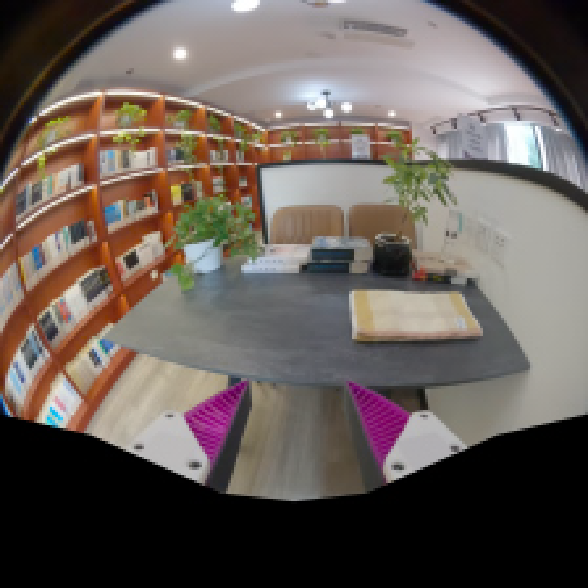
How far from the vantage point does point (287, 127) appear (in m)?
4.027

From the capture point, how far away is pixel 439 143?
3.099 metres

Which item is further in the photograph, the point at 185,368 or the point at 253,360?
the point at 185,368

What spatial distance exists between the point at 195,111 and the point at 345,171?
2215 millimetres

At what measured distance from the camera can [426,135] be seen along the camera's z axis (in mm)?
3262

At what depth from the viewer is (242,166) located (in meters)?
3.567

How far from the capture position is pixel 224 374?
0.427 m

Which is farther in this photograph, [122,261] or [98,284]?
[122,261]

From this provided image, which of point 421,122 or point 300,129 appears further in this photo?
point 300,129

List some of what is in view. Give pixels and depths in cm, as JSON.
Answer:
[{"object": "tall plant", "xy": [416, 179], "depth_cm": 61.3}, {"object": "dark box", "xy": [392, 255], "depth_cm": 68.0}, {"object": "potted plant", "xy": [216, 232], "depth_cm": 79.4}, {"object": "beige towel", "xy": [416, 316], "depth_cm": 49.4}, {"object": "grey table", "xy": [263, 326], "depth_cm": 54.3}]

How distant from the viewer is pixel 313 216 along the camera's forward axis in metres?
1.212

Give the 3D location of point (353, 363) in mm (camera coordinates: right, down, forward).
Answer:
(113, 135, 420)

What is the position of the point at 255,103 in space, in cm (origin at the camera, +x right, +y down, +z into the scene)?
(-58.3, -287.1, 252.9)

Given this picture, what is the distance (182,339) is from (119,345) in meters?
0.228

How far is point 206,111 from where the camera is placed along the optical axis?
207.1cm

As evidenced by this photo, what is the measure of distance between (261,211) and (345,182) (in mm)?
725

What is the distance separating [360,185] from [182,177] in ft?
6.596

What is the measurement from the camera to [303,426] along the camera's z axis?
1.014 m
